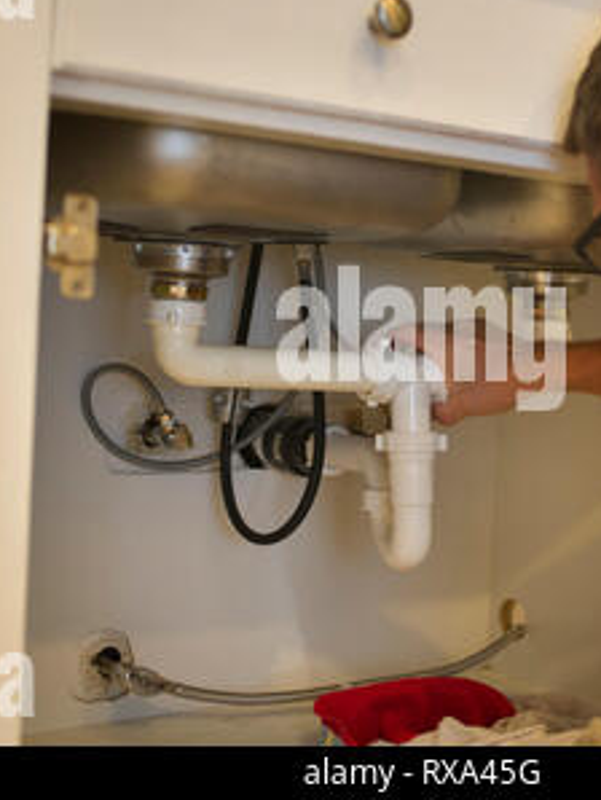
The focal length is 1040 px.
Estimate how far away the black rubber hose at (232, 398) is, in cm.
110.8
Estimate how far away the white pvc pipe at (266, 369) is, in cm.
98.8
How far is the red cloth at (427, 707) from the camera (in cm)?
105.8
